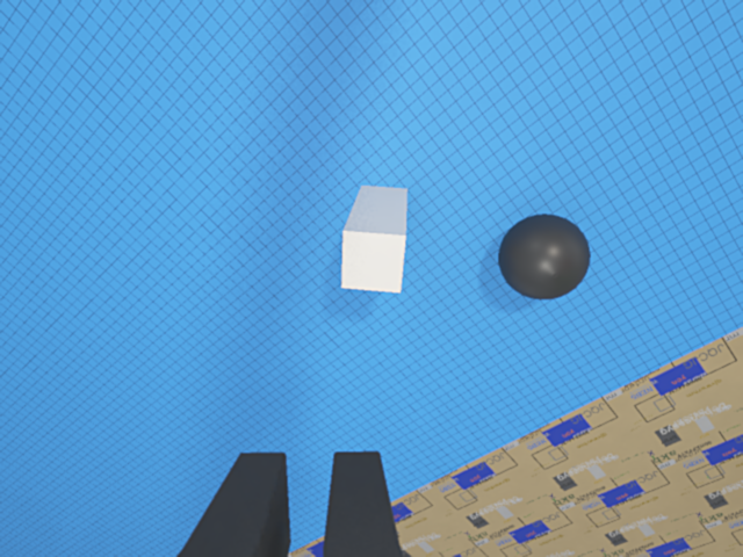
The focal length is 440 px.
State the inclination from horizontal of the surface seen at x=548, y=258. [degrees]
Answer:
24
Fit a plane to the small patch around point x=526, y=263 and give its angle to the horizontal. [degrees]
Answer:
37
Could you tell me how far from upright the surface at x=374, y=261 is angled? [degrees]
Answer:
90
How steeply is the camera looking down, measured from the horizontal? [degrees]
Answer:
64
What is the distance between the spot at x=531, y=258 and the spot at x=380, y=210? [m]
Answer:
0.11
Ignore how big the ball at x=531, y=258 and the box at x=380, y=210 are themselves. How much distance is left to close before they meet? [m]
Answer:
0.08
